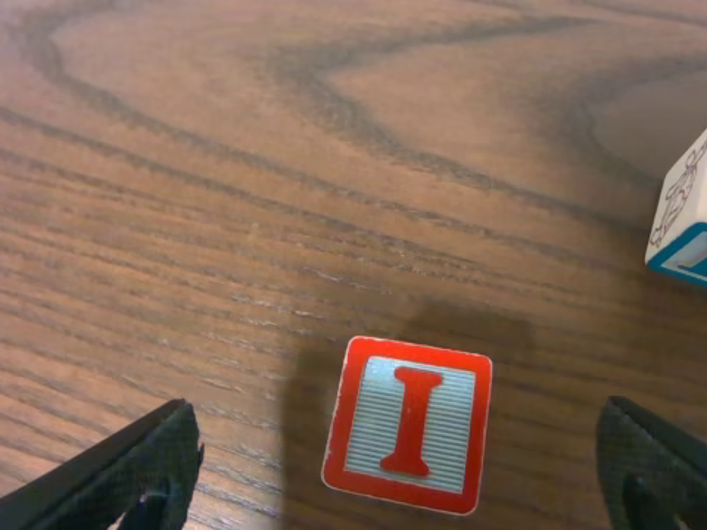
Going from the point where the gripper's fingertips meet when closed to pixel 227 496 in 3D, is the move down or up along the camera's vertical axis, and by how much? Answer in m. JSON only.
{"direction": "down", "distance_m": 0.024}

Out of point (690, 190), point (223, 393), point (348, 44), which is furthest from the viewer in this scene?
point (348, 44)

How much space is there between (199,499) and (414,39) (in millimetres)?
158

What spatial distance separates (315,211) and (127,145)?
0.239 feet

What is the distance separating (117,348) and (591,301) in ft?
0.438

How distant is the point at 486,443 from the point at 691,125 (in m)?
0.115

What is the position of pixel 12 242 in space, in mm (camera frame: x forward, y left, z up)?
(161, 109, 7)

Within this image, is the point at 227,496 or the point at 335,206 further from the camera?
the point at 335,206

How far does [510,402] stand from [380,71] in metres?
0.116

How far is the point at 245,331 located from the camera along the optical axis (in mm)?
137

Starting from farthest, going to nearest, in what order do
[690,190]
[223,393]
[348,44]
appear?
[348,44], [223,393], [690,190]

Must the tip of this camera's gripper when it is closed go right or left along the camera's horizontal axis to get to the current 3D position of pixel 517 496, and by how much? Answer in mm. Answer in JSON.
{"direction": "right", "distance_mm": 32}

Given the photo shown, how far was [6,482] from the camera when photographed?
0.132 meters

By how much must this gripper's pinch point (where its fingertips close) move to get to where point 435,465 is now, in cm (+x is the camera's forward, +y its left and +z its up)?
(1.8, -1.2, -1.3)

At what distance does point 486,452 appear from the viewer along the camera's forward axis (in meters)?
0.116

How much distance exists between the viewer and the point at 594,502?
0.108 m

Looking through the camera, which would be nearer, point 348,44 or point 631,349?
point 631,349

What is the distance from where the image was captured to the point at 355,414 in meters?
0.119

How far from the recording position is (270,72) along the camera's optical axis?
17.1 cm

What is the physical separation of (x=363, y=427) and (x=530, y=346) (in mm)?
48

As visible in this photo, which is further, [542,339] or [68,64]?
[68,64]

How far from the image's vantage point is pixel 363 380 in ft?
0.398

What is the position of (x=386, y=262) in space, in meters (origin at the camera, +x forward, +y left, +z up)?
(0.138, -0.010, 0.001)

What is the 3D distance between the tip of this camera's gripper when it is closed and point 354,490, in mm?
29

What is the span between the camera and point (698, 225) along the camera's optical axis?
3.92 inches

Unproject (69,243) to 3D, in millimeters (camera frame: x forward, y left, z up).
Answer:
(157, 89, 7)

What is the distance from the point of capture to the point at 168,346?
13.9cm
